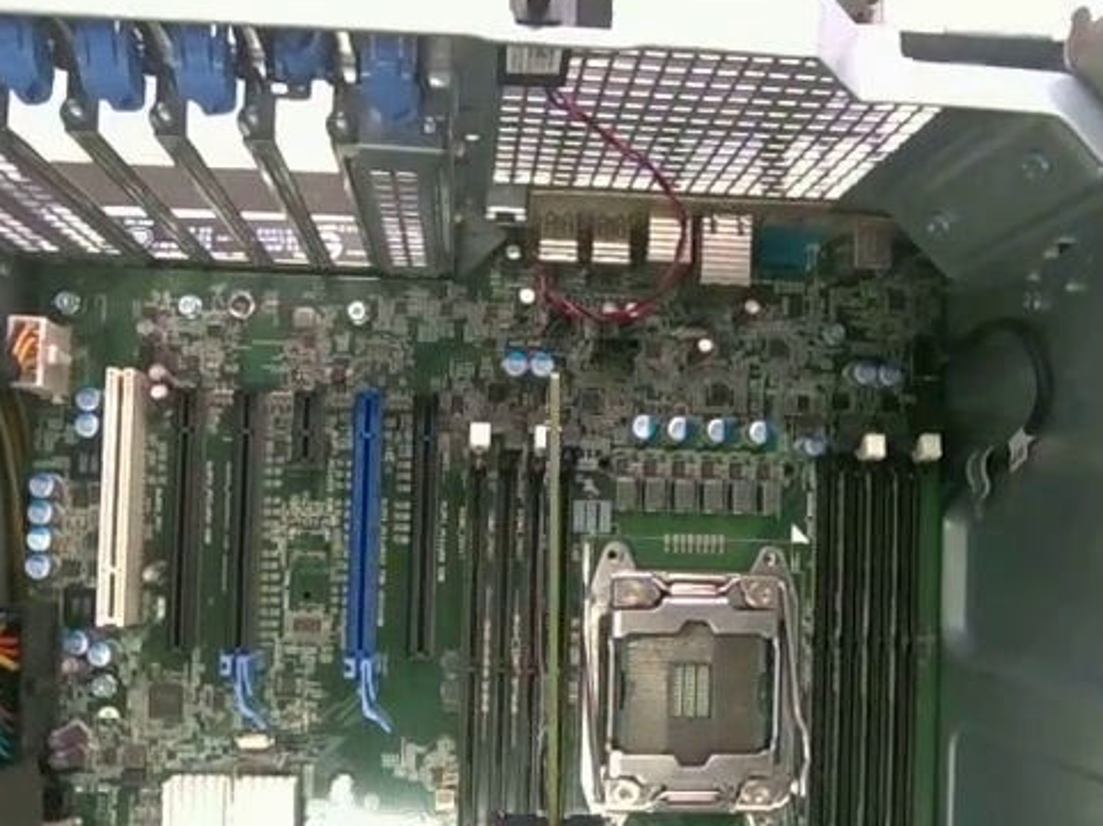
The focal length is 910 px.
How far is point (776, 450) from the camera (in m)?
0.323
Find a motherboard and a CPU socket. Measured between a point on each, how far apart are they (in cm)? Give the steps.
Motherboard: pixel (404, 560), depth ≈ 31.4 cm
CPU socket: pixel (689, 680), depth ≈ 31.7 cm
Difference in the image plane ≈ 10.8 cm
Depth difference = 31.7 - 31.4 = 0.3 cm
Distance = sqrt(difference in the image plane^2 + depth difference^2) = sqrt(10.8^2 + 0.3^2) = 10.8 cm
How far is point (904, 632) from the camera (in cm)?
32.1
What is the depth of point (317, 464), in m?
0.313
